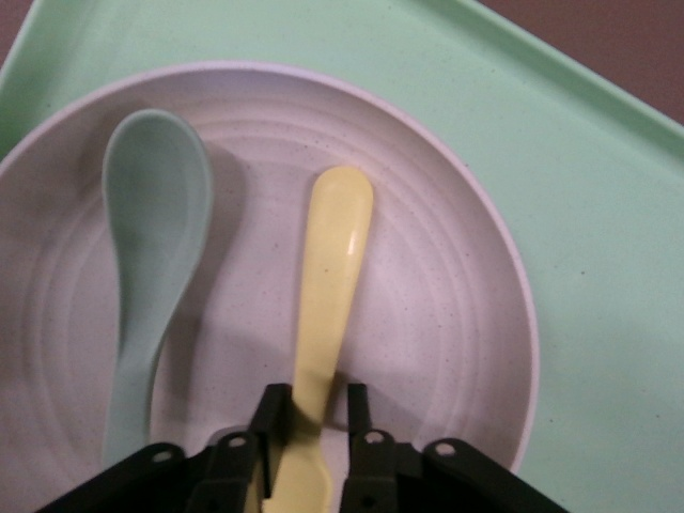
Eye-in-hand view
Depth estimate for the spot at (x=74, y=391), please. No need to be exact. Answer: 15 centimetres.
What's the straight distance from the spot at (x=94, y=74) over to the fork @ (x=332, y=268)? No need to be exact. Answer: 12 centimetres.
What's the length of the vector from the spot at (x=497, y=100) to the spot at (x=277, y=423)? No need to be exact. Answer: 14 centimetres.
